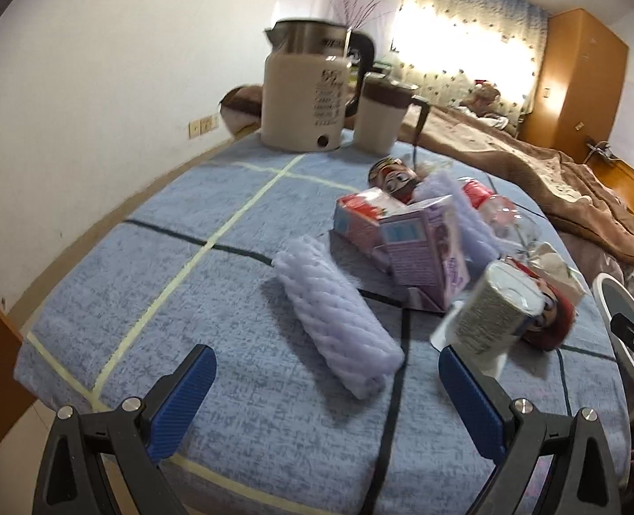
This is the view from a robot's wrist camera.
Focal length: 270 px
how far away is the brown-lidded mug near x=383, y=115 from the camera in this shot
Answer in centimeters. It's about 39.2 centimeters away.
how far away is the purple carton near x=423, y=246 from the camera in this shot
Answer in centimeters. It's about 16.2 centimeters away.
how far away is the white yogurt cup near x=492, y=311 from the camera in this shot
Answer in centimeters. It's about 13.5 centimeters away.
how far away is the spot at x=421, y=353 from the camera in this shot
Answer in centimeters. It's about 16.3 centimeters away.
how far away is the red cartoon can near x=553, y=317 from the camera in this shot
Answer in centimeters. It's about 14.8 centimeters away.
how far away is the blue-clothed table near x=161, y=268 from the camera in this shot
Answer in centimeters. It's about 19.4 centimeters away.
